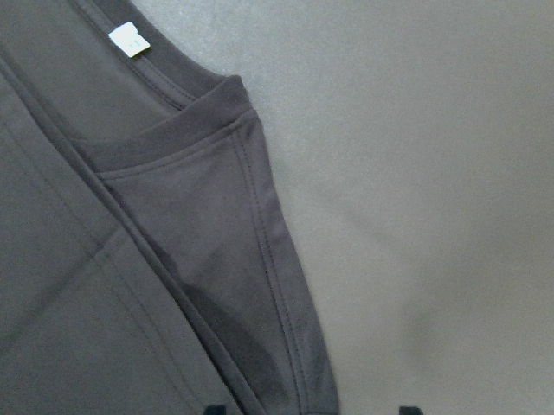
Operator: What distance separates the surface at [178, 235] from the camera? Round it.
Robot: 18 centimetres
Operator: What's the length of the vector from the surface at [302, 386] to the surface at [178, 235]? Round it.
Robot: 8 centimetres
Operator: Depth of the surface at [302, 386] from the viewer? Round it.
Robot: 16 centimetres
